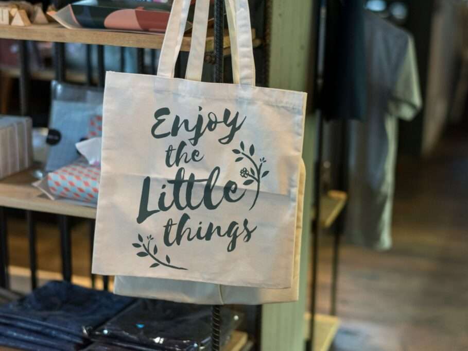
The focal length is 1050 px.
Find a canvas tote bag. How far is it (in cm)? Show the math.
Pixel: (219, 290)
Edge pixels: (115, 292), (299, 252)
Size in the image = sqrt((299 - 115)^2 + (292 - 252)^2) = 188 px
Actual size ≈ 35.7 cm
Distance = focal length * actual size / size in the image = 1050 * 35.7 / 188 = 199.4 cm
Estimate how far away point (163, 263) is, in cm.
191.9
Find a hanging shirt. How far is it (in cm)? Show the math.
Pixel: (380, 132)
Edge pixels: (366, 244), (393, 27)
Size in the image = sqrt((393 - 366)^2 + (244 - 27)^2) = 219 px
Actual size ≈ 63.2 cm
Distance = focal length * actual size / size in the image = 1050 * 63.2 / 219 = 303.0 cm
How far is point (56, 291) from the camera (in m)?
2.315
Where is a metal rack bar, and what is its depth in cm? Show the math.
Pixel: (32, 246)
Edge pixels: (29, 211), (34, 288)
Size in the image = sqrt((34 - 29)^2 + (288 - 211)^2) = 77 px
Actual size ≈ 18.5 cm
Distance = focal length * actual size / size in the image = 1050 * 18.5 / 77 = 252.3 cm
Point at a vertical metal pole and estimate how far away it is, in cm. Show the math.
Pixel: (343, 213)
Edge pixels: (331, 314), (347, 121)
Size in the image = sqrt((347 - 331)^2 + (314 - 121)^2) = 194 px
Actual size ≈ 58.4 cm
Distance = focal length * actual size / size in the image = 1050 * 58.4 / 194 = 316.1 cm
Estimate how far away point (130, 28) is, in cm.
196.0
